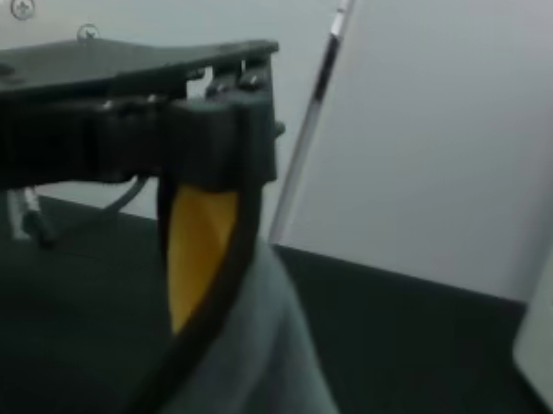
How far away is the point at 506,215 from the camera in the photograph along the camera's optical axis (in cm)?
76.7

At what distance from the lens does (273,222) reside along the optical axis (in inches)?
29.85

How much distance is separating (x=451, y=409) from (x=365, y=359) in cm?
5.4

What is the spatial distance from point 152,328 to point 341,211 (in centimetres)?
19.0

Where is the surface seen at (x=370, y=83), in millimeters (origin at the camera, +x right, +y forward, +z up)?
(60, 718, 79)

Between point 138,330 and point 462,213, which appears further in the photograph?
point 462,213

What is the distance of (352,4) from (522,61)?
116 millimetres

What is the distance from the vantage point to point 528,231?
30.42 inches

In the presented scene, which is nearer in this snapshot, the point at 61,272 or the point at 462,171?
the point at 61,272

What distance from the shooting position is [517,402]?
64.8 centimetres

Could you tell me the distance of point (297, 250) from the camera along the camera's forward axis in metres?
0.764

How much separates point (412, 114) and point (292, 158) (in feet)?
0.270

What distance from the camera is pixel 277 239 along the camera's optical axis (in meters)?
0.763

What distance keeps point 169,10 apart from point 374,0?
0.126m

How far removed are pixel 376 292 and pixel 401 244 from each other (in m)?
0.065

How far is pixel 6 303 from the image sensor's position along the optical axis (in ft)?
1.976

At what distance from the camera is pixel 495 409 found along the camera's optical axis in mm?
633

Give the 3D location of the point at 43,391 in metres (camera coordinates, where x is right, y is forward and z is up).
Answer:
(-0.116, 0.541, -0.092)

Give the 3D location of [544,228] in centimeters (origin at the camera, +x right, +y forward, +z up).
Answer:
(17.9, 77.1, -1.4)

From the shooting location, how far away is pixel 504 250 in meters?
0.777
